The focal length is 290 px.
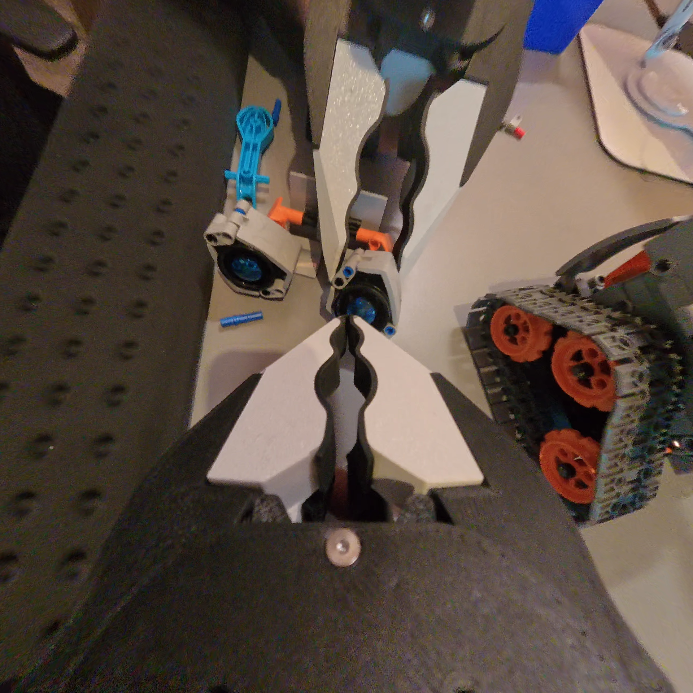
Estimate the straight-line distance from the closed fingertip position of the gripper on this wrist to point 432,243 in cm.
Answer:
11.0

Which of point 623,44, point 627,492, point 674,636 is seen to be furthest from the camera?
point 623,44

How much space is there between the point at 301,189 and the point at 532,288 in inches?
5.75

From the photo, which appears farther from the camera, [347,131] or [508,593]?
[347,131]

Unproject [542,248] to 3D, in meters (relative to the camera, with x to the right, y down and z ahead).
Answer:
(0.157, -0.078, 0.233)

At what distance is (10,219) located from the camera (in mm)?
192

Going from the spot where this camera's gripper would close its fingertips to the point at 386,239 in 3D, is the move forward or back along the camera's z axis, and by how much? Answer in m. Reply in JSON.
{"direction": "forward", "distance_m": 0.019}

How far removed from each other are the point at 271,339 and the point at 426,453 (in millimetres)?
126

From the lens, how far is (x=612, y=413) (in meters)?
0.114

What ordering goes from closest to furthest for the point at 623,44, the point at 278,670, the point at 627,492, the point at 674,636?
the point at 278,670, the point at 627,492, the point at 674,636, the point at 623,44

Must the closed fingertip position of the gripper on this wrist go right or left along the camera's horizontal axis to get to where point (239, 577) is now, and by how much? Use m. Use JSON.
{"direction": "left", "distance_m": 0.017}

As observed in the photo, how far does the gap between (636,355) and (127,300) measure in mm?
230

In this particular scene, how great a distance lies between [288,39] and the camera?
0.249 metres

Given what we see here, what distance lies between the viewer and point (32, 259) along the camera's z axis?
146mm

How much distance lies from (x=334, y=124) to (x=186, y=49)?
170mm

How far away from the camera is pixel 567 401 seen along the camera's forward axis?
168 mm

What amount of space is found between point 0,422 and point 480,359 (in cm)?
24.4

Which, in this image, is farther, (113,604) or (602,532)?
(602,532)

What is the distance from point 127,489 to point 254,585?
0.373 ft

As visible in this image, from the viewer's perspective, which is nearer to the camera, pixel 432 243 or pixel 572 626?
pixel 572 626

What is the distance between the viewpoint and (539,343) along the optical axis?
0.531 feet

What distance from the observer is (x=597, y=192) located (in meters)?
0.264

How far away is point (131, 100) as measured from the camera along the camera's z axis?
0.185 metres

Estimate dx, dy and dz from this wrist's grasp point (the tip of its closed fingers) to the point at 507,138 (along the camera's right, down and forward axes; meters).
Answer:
(0.147, -0.175, 0.114)

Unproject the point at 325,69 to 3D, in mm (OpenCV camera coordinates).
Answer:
(-9, -120, 126)

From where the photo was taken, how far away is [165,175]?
0.174 m

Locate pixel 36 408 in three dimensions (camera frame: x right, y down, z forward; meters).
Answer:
(-0.135, 0.027, 0.127)
